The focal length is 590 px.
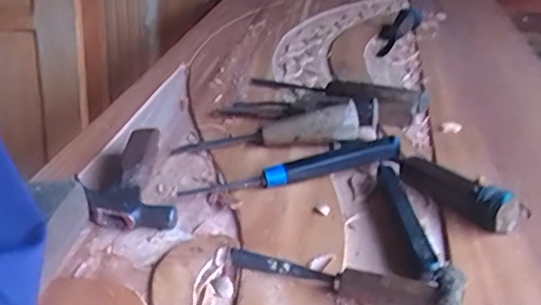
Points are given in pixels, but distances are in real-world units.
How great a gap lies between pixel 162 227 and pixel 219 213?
56 millimetres

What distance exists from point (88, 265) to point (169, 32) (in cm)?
115.9

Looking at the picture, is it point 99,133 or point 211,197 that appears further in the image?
point 99,133

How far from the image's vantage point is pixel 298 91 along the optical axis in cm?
79.5

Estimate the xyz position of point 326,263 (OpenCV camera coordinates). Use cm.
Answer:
(4.6, 9.0, 48.6)

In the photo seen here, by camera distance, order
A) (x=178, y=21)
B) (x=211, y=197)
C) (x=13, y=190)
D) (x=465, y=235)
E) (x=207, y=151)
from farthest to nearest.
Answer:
(x=178, y=21) > (x=207, y=151) > (x=211, y=197) > (x=465, y=235) > (x=13, y=190)

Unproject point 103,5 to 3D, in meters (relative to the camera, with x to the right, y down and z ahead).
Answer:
(-0.448, -0.397, 1.576)

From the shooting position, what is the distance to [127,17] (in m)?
1.59

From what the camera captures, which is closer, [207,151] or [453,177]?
[453,177]

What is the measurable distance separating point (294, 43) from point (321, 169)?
468mm

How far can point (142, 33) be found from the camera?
1595 millimetres

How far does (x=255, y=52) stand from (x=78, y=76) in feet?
2.49

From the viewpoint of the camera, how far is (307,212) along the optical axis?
54.7 cm

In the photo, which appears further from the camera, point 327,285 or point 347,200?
point 347,200

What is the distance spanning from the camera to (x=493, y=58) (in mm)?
878

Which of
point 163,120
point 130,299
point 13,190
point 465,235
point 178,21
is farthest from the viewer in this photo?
point 178,21

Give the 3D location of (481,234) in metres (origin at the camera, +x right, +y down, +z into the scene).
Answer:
(0.180, 0.070, 0.508)

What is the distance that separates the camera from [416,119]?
711 mm

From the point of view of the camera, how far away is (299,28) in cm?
109.2

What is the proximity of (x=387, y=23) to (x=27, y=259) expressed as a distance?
2.965ft

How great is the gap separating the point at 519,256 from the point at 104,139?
46.0cm

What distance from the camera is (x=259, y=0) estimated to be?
4.141 feet

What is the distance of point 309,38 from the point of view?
1028 millimetres
